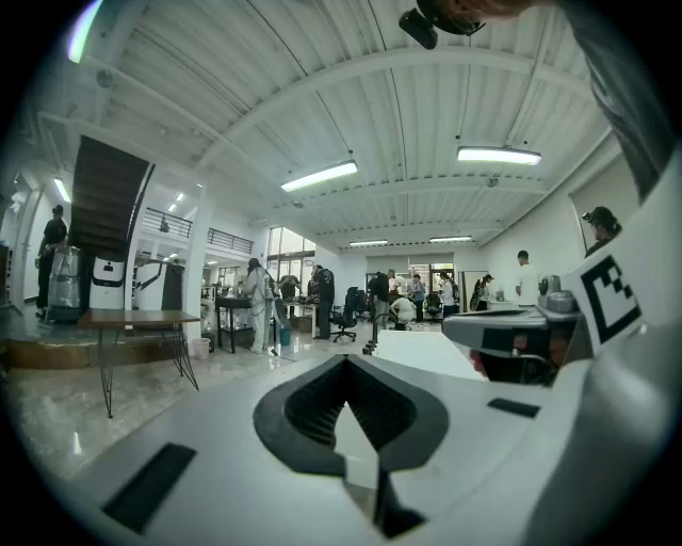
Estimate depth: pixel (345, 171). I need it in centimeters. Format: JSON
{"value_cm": 189.4}
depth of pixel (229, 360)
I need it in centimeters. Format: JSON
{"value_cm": 184.0}
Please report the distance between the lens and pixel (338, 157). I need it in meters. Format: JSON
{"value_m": 2.003}
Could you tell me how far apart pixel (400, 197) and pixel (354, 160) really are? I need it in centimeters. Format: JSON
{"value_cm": 155.9}
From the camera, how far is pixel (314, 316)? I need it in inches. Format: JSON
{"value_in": 135.1}
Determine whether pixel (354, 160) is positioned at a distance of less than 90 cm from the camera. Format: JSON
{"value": false}
